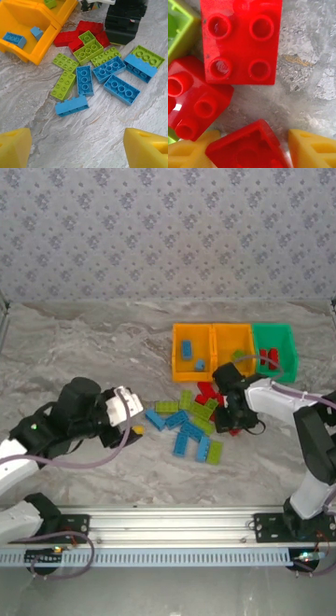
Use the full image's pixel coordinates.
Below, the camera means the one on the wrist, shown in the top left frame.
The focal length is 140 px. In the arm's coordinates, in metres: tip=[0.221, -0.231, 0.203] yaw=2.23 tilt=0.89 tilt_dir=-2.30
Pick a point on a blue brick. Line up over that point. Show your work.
Blue brick: at (71, 105)
Spot straight below the gripper: (99, 142)
Error right in the image ≈ -0.046 m
Error up in the image ≈ 0.065 m
Image right, in the arm's axes = (cos(yaw), sin(yaw)) = (cos(2.23), sin(2.23)) = (-0.612, 0.790)
Image up, in the arm's axes = (-sin(yaw), cos(yaw)) = (-0.790, -0.612)
Move = error right * image right + error up * image up = -0.046 * (-0.612, 0.790) + 0.065 * (-0.790, -0.612) = (-0.023, -0.076) m
New position = tip + move = (0.221, -0.231) + (-0.023, -0.076) = (0.198, -0.307) m
Distance to move = sqrt((-0.023)^2 + (-0.076)^2) = 0.079 m
Already lined up (within 0.02 m)? 0.079 >= 0.02, so no
